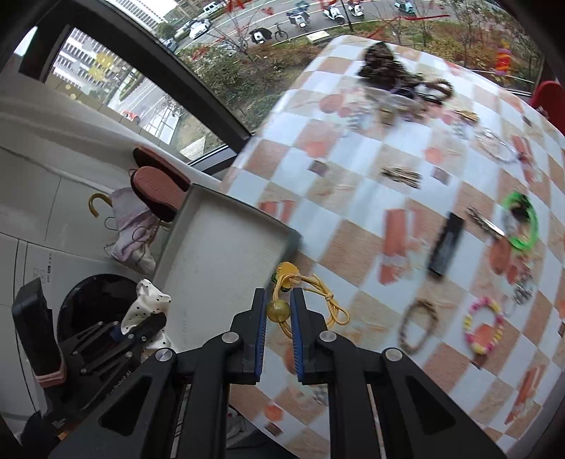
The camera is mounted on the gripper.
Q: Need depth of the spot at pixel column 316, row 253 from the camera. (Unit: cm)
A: 27.3
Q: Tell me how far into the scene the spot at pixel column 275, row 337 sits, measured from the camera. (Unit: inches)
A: 10.6
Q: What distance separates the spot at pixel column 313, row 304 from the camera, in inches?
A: 10.3
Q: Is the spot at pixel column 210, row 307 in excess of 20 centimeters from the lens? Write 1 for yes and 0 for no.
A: 1
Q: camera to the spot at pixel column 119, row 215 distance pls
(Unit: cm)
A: 55.5
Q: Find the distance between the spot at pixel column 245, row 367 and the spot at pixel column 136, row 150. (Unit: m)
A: 0.707
